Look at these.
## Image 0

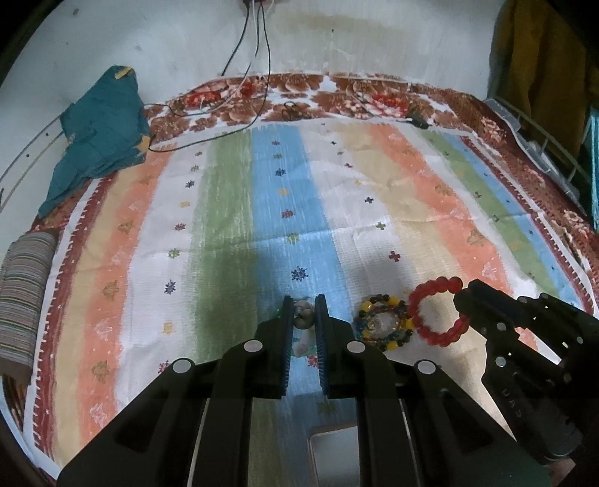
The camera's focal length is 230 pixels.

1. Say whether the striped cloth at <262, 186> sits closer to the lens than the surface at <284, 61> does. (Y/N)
Y
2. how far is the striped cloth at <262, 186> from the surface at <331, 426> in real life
39.5 cm
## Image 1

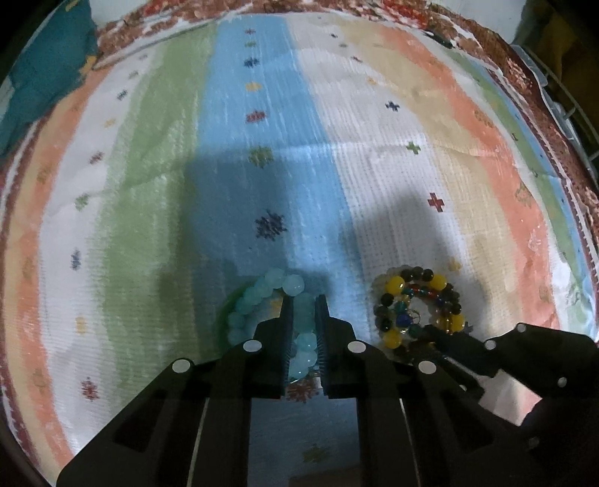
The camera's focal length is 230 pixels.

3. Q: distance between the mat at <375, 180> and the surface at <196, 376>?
17.8 cm
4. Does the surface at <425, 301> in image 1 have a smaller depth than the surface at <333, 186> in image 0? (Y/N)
Y
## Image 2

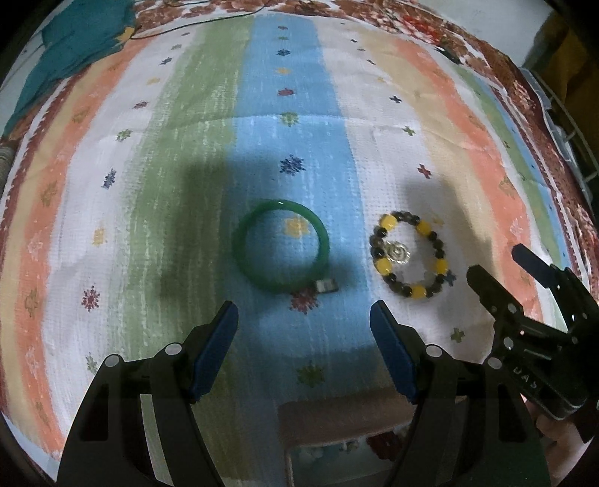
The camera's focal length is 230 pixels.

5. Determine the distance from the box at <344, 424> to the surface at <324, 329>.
8.0 cm
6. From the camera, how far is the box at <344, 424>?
13.6 cm
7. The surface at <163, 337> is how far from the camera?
13.6 cm
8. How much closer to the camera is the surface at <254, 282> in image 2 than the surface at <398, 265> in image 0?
15.3 cm
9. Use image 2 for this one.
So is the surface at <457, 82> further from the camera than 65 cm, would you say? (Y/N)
N
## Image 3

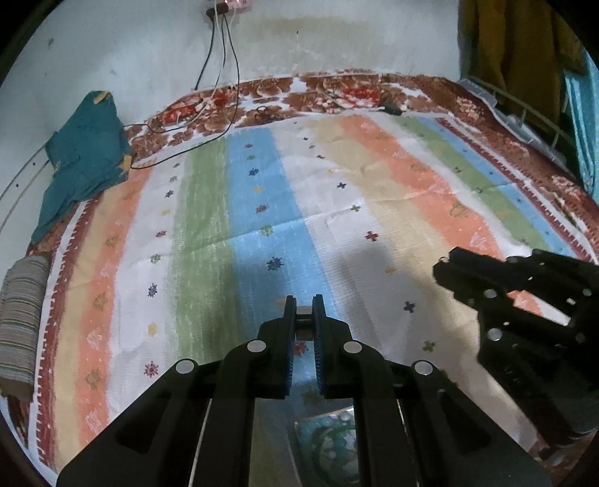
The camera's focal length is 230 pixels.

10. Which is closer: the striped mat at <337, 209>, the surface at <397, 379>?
the surface at <397, 379>
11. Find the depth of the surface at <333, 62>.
72.1 cm
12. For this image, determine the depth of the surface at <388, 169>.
42.9 cm
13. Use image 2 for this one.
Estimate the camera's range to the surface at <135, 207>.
16.1 cm
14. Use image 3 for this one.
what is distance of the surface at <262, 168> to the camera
44.9 cm
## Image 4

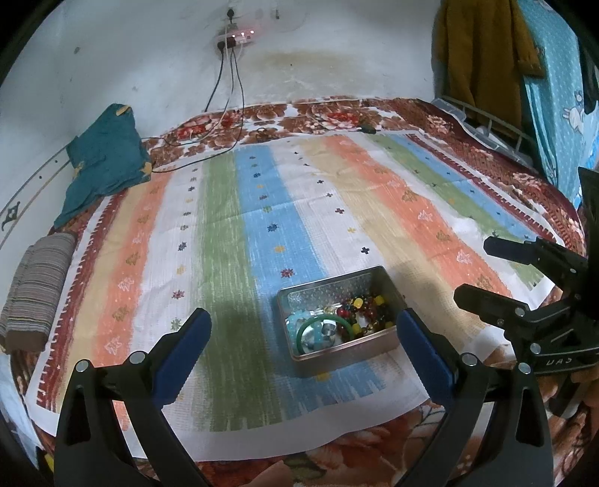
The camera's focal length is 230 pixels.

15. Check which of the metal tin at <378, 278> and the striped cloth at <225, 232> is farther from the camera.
the striped cloth
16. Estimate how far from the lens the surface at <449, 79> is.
83.0 cm
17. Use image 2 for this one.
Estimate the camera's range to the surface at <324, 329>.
16.3 cm
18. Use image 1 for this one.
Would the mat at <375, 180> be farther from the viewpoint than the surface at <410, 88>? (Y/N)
N
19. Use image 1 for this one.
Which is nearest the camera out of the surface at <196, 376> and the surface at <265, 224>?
the surface at <196, 376>
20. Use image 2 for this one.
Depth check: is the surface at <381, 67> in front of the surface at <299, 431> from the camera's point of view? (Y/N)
N
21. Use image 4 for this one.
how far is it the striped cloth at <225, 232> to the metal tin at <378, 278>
30.5 cm
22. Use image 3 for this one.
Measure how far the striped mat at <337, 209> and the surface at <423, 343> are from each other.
23.4 cm
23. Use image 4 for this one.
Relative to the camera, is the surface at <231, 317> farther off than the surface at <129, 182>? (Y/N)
N
